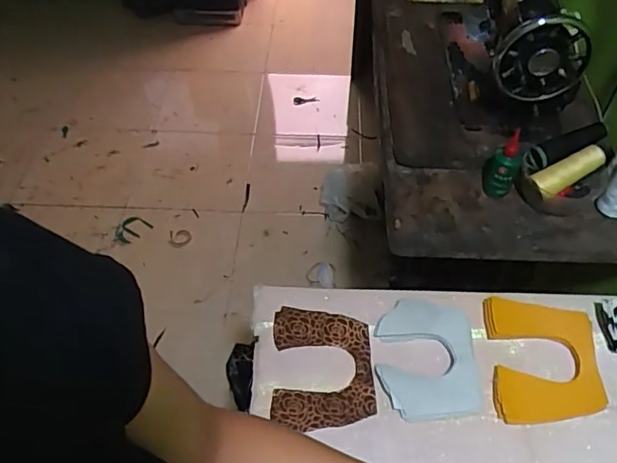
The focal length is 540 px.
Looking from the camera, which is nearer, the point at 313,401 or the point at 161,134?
the point at 313,401

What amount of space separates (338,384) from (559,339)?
0.287 meters

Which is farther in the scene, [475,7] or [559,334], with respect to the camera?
[475,7]

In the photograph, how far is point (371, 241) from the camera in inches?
70.99

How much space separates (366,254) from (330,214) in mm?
183

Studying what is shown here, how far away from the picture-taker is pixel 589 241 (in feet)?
2.647

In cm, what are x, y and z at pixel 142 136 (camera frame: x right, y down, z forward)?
(-66.9, -38.4, 217.3)

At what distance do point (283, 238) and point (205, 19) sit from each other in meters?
1.508

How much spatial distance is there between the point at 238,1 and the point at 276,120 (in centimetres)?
68.1

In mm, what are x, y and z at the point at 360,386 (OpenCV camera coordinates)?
(63, 189, 655)

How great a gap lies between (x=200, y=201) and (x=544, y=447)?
1.530m

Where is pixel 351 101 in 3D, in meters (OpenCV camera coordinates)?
(0.178, -0.533, 2.198)

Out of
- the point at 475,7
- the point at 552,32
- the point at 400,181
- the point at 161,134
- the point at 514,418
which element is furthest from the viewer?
the point at 161,134

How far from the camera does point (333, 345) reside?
689mm

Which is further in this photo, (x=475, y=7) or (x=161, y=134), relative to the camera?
(x=161, y=134)

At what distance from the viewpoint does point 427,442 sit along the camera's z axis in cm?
61.0

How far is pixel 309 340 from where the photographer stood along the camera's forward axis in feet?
2.270

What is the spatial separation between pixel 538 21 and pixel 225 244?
1.292m

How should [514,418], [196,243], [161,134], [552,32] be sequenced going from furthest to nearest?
[161,134], [196,243], [552,32], [514,418]

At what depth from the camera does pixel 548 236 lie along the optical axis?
2.681 feet

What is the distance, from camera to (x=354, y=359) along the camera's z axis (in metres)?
0.675

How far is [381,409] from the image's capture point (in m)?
0.638

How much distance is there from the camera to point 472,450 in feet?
1.976
